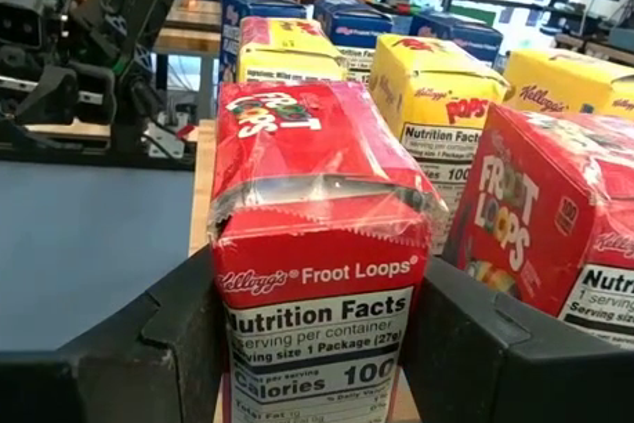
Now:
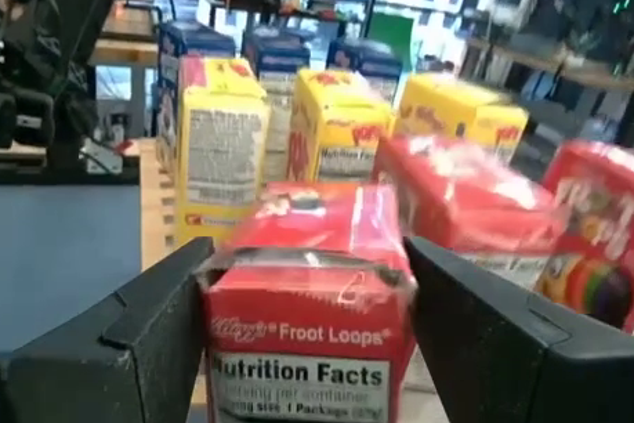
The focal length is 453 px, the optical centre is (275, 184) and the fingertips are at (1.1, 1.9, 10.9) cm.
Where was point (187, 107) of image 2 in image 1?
[244, 66]
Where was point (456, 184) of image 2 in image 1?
[602, 164]
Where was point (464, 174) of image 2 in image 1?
[619, 152]
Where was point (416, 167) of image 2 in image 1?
[541, 140]
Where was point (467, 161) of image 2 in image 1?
[618, 136]
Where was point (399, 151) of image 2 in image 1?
[517, 120]
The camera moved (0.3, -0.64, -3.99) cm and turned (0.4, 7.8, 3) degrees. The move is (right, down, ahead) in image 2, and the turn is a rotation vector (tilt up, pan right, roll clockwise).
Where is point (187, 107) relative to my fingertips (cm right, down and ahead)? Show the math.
Match in image 1: (244, 66)
Lens distortion: small
With the camera's turn undone = (244, 66) rotated by (-0.4, -7.8, -3) degrees = (175, 71)
Shift in y = 71 - 107 = -36 px
Pixels from centre = 71 - 184 = -113 px
Depth = (focal length * move down - pixels from centre * move ahead) / shift = (453 * (-0.64) - (-113) * (-3.99)) / (-36) = (-289.92 - 450.87) / (-36) = -740.79 / (-36) = 20.6 cm
Right of the camera = (x - centre x) * depth / focal length = (187 - 275) * 20.6 / 453 = -4.0 cm
Down from the camera = (y - centre y) * depth / focal length = (107 - 184) * 20.6 / 453 = -3.5 cm
Offset = (right, down, depth) - fingertips = (-4.0, -3.5, 20.6) - (1.1, 1.9, 10.9) = (-5.1, -5.4, 9.7) cm
Between the fingers? no
